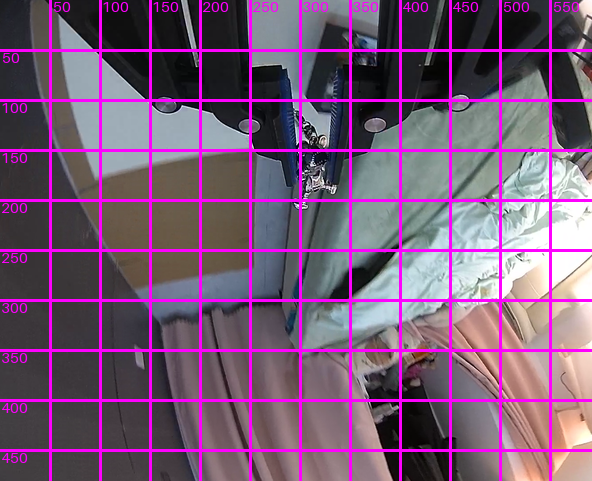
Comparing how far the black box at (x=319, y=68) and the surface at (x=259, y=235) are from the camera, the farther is the surface at (x=259, y=235).
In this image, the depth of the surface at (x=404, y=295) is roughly one hundred seven centimetres.
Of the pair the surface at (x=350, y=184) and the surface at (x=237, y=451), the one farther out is the surface at (x=237, y=451).
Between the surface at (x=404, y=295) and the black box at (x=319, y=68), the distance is one hundred centimetres.
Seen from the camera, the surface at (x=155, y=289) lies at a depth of one hundred thirty-five centimetres.
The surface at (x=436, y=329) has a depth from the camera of one hundred seventy-five centimetres.
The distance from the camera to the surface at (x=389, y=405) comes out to one hundred fifty-three centimetres.
